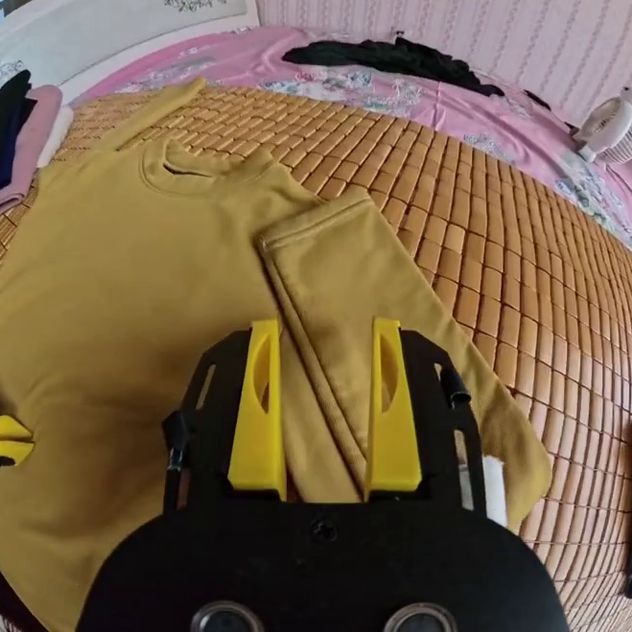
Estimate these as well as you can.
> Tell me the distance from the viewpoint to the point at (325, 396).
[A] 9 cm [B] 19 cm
[B] 19 cm
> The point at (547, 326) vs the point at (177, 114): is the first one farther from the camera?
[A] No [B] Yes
[A] No
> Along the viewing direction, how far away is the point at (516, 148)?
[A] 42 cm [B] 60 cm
[A] 42 cm
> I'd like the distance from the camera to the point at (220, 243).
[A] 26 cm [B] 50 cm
[A] 26 cm
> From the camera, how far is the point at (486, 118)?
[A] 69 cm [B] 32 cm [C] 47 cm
[C] 47 cm
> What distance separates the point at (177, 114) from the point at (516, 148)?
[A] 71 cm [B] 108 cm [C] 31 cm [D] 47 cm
[A] 71 cm
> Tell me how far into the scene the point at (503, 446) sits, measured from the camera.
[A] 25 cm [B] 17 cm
[B] 17 cm
